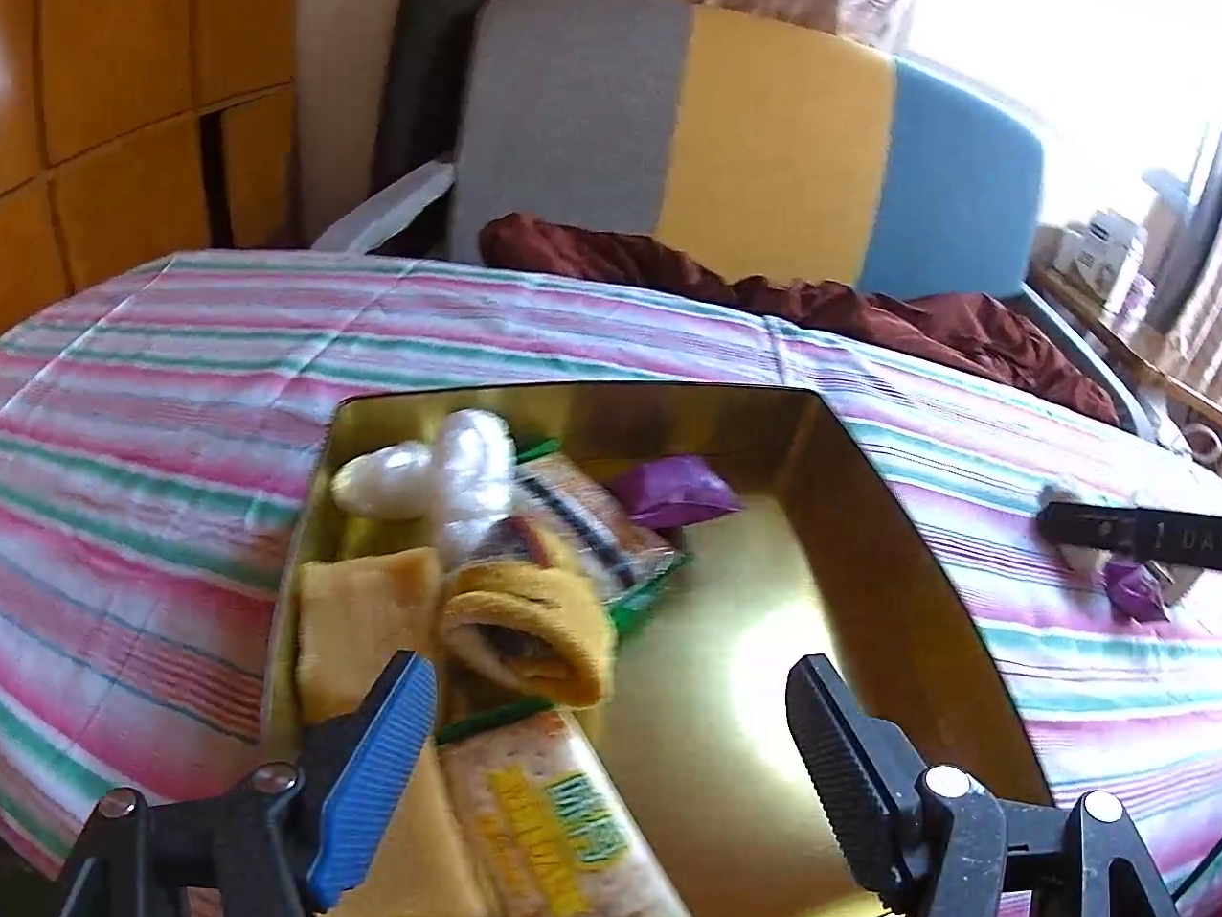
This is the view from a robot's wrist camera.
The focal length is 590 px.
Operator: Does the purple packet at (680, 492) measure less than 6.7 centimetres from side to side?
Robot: yes
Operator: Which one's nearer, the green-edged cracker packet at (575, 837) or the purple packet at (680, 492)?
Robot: the green-edged cracker packet
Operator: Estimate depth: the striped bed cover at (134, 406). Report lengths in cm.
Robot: 33.9 centimetres
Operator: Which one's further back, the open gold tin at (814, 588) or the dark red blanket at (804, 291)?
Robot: the dark red blanket
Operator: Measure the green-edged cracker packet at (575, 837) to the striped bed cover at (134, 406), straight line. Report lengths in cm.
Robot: 43.0 centimetres
